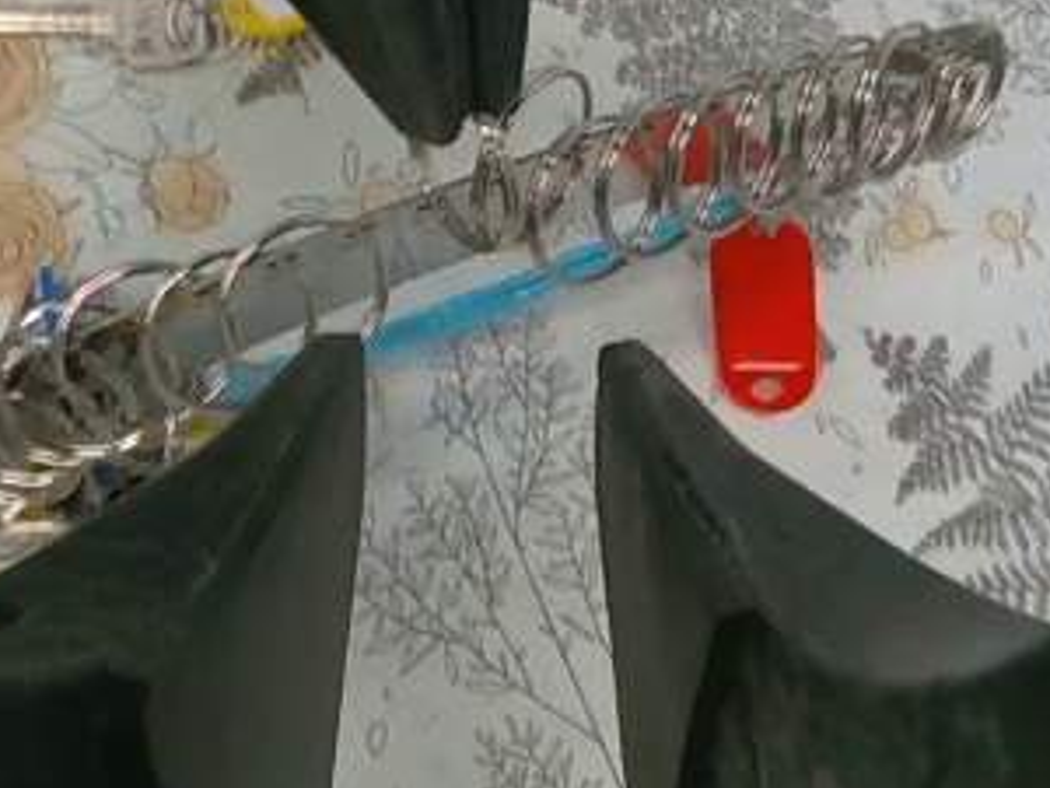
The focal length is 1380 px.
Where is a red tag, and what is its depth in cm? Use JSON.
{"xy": [764, 267], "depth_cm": 30.9}
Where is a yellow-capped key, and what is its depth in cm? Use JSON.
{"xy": [257, 26], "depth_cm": 31.2}
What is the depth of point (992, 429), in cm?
31.7
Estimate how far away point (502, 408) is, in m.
0.293
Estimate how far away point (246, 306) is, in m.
0.169
